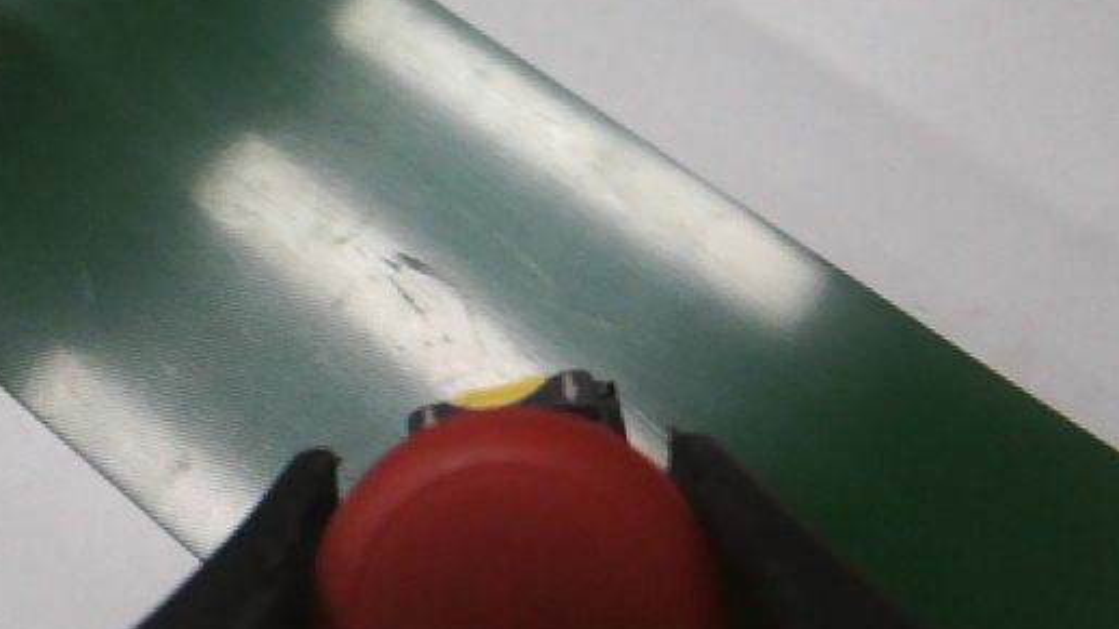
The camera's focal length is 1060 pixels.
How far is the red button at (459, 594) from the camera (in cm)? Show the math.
Physical span: about 3.3 cm
Edges: (318, 594), (720, 594)
Apparent span = 720 - 318 = 402 px
Distance = focal length * physical span / apparent span = 1060 * 3.3 / 402 = 8.7 cm
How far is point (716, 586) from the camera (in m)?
0.09
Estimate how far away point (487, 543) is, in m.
0.09
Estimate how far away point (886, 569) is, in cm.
23.9
